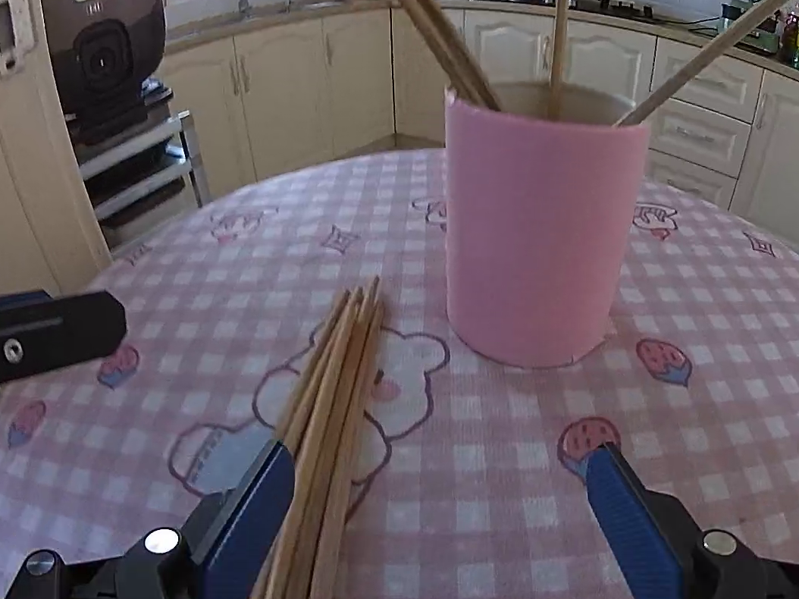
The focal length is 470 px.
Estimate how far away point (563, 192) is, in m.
0.148
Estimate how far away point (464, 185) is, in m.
0.168
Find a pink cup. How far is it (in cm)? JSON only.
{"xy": [543, 196], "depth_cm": 15.0}
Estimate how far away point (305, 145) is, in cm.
179.0
